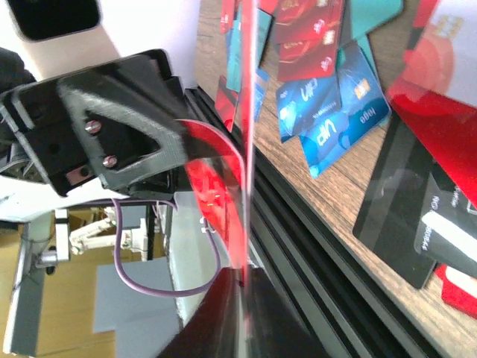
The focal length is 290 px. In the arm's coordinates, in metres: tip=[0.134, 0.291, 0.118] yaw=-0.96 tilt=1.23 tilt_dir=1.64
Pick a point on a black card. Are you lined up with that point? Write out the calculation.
Black card: pixel (388, 219)
Spot straight below the gripper: (450, 259)
Error right in the image: about -0.034 m
Error up in the image: about 0.016 m
Image right, in the arm's axes = (cos(yaw), sin(yaw)) = (cos(-0.96), sin(-0.96)) = (0.574, -0.819)
Image up, in the arm's axes = (-sin(yaw), cos(yaw)) = (0.819, 0.574)
Move = error right * image right + error up * image up = -0.034 * (0.574, -0.819) + 0.016 * (0.819, 0.574) = (-0.006, 0.037) m
Target = tip + move = (0.134, 0.291) + (-0.006, 0.037) = (0.128, 0.328) m
Distance to move = sqrt((-0.006)^2 + 0.037^2) = 0.037 m
Lined up (within 0.02 m)? 0.037 >= 0.02, so no
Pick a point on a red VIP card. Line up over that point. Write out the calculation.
Red VIP card: pixel (227, 97)
Spot straight below the gripper: (450, 259)
Error right in the image: about -0.286 m
Error up in the image: about 0.171 m
Image right, in the arm's axes = (cos(yaw), sin(yaw)) = (cos(-0.96), sin(-0.96)) = (0.574, -0.819)
Image up, in the arm's axes = (-sin(yaw), cos(yaw)) = (0.819, 0.574)
Move = error right * image right + error up * image up = -0.286 * (0.574, -0.819) + 0.171 * (0.819, 0.574) = (-0.024, 0.332) m
Target = tip + move = (0.134, 0.291) + (-0.024, 0.332) = (0.110, 0.623) m
Distance to move = sqrt((-0.024)^2 + 0.332^2) = 0.333 m
Already lined up (within 0.02 m)? 0.333 >= 0.02, so no
